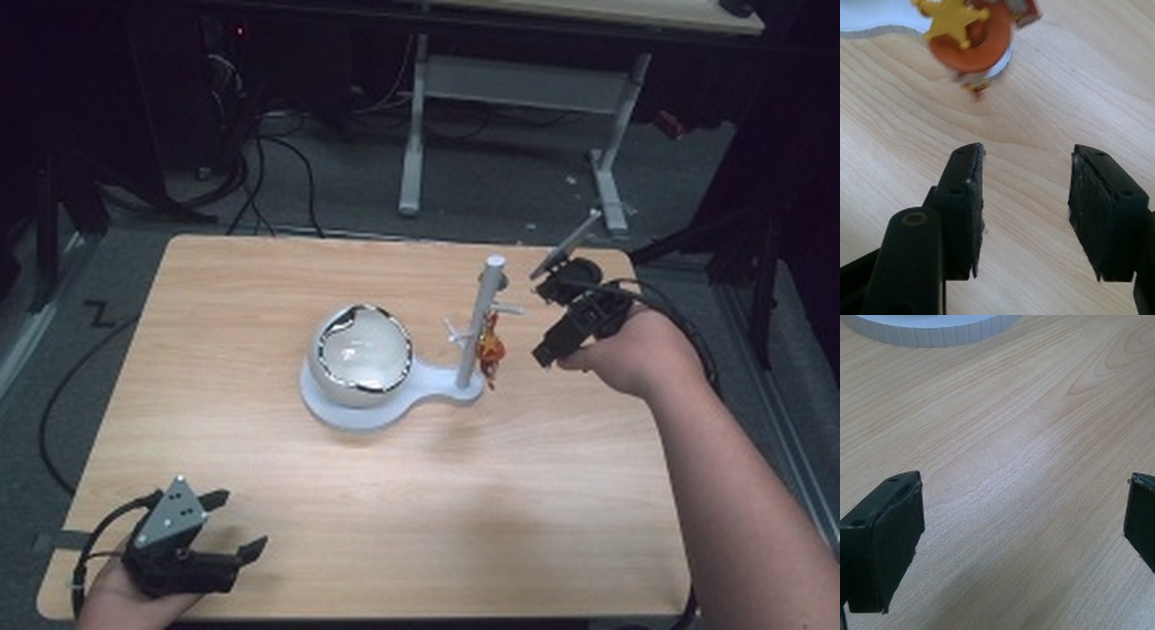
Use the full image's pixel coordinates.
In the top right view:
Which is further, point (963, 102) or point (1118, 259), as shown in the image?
point (963, 102)

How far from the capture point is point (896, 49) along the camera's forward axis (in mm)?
271

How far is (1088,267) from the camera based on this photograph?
0.286 meters

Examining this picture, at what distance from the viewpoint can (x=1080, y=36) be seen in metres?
0.275

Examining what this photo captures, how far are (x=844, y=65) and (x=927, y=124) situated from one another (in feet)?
0.289

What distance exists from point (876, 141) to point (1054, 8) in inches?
7.75

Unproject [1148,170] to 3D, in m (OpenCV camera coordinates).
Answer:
(0.140, 0.012, 0.283)

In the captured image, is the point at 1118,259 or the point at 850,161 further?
the point at 850,161

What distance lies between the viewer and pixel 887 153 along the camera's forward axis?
275 mm

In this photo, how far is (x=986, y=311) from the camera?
285 millimetres

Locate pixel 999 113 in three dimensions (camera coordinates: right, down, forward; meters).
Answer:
(0.001, -0.039, 0.276)

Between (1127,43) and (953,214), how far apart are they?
26.5 centimetres

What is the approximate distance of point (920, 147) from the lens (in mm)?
275

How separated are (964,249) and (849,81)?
244mm

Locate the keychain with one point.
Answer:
[973, 26]

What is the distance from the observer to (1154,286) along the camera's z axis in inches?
2.62

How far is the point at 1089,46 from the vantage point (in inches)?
10.87

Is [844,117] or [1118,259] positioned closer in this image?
[1118,259]
